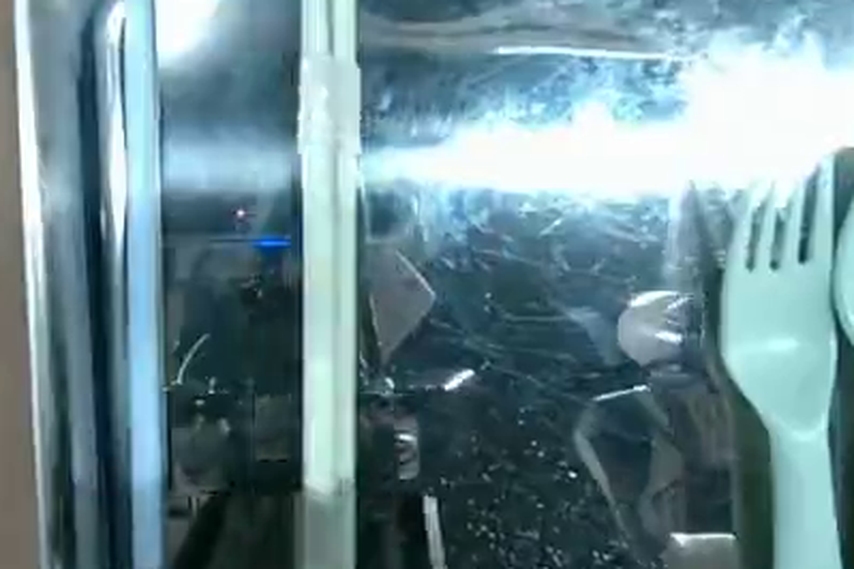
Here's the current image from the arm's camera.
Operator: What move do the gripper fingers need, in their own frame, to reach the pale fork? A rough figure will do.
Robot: To get to the pale fork: 97 millimeters to the right, 23 millimeters up and 26 millimeters forward.
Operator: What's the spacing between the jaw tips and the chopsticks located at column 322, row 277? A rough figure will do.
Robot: Looks like 50 millimeters.
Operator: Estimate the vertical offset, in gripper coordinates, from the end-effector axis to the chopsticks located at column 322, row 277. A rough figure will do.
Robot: The gripper's vertical error to the chopsticks located at column 322, row 277, expressed in its own frame, is 47 millimeters up.
